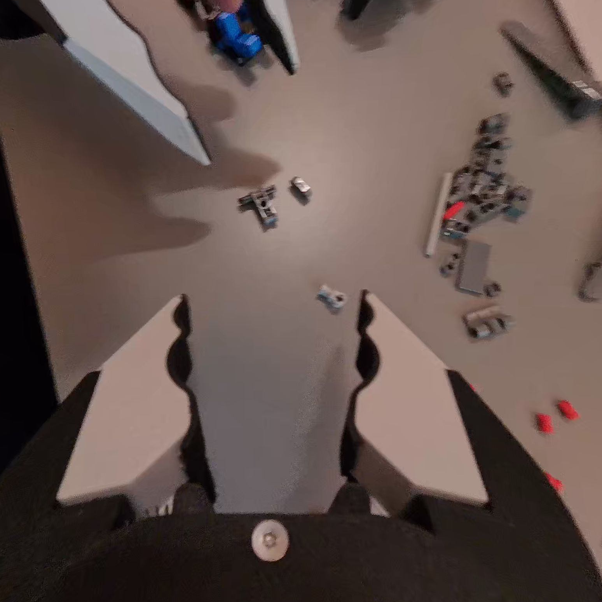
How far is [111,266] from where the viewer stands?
17.6cm

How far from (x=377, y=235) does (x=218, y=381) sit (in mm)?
131

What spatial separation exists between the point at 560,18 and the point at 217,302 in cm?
31.5

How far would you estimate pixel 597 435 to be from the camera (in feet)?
0.635

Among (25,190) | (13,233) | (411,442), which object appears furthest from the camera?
(13,233)

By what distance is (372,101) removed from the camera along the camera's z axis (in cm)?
22.3

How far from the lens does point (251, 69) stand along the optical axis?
0.216 metres

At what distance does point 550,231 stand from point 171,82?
0.858 ft

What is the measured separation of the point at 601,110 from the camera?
244 millimetres

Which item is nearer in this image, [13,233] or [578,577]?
[578,577]

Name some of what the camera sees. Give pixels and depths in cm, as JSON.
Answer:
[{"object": "pale connector", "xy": [332, 298], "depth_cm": 18.2}]

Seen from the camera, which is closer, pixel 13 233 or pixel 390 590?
pixel 390 590

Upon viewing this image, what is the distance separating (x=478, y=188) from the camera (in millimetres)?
212

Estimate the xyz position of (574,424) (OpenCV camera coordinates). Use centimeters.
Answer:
(15.8, 7.3, 19.3)

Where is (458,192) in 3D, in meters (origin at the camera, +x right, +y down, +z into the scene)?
(0.095, -0.066, 0.209)

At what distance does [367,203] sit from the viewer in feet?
0.679

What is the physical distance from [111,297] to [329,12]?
24.0 cm

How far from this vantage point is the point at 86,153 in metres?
0.189
